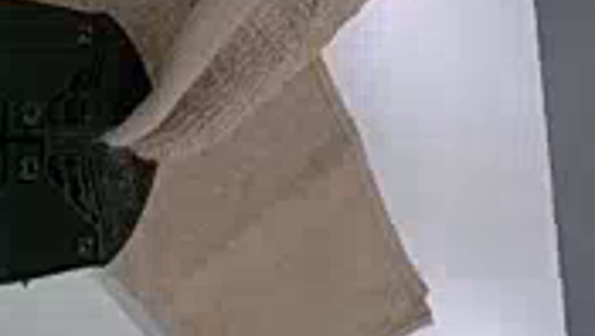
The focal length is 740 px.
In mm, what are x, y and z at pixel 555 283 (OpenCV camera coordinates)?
(274, 123, 755)

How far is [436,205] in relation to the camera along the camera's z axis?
0.579 meters

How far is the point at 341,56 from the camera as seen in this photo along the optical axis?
0.458 m

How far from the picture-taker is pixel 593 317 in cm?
293.3

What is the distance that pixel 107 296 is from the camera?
431 millimetres

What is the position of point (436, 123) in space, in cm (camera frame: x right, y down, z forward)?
(10.4, -3.3, 53.9)

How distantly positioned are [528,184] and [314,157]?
268mm

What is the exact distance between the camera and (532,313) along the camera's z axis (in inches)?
29.62

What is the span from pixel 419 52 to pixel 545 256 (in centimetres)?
32.6

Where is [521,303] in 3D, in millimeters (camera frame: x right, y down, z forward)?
(228, 139, 730)

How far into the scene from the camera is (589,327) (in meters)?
2.957

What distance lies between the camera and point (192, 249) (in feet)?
1.462

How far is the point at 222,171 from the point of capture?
0.435 m

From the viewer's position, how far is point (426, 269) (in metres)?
0.605
